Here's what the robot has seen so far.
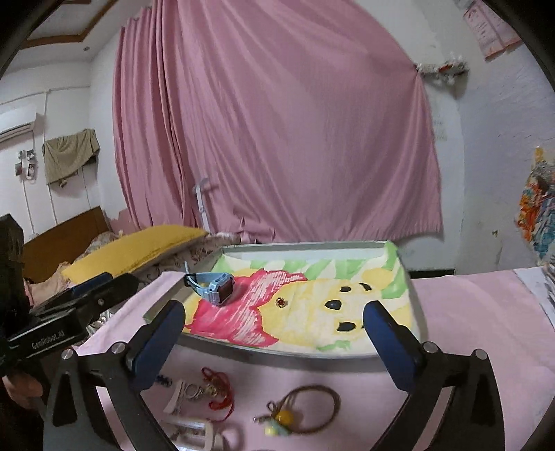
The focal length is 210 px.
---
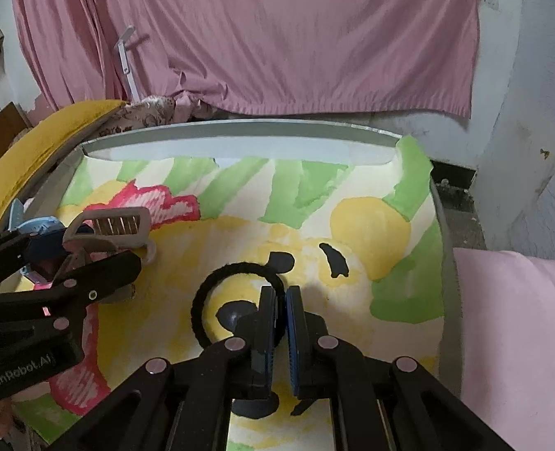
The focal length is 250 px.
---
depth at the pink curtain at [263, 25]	0.757 m.
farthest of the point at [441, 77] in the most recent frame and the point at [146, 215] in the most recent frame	The point at [441, 77] in the most recent frame.
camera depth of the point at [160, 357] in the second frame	0.117 m.
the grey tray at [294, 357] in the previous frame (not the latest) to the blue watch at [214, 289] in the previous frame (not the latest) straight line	0.164 m.
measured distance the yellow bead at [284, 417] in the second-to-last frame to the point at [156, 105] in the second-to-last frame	1.761 m.
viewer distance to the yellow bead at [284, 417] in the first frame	0.132 m.
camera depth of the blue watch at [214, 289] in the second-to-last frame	0.297 m.
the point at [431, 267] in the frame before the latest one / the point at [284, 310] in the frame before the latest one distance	1.371 m.
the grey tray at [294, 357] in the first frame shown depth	0.177 m.
